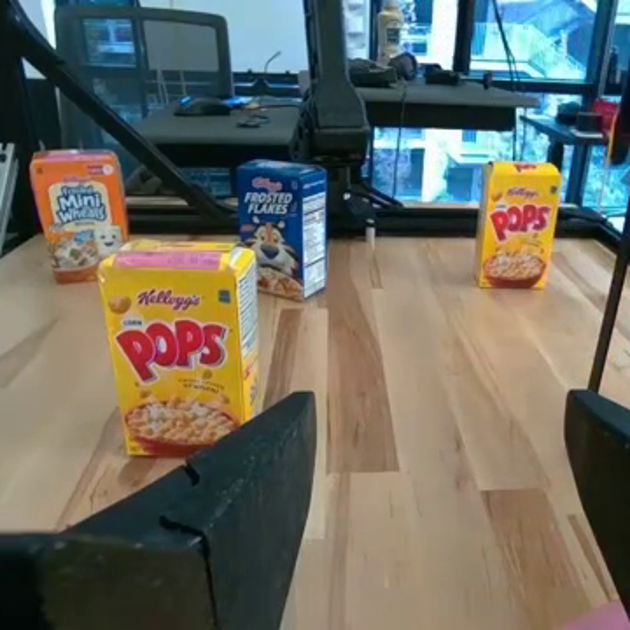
Q1. Figure out the length of the orange box at x=74, y=175. Give it in centimetres. Roughly is fine. Spell it out.
A1. Thirteen centimetres

Q2. Estimate the distance that separates the orange box at x=74, y=175 and the yellow cereal box at x=175, y=286. Give it in centimetres. Roughly is fine. Spell it out.
A2. Thirty-two centimetres

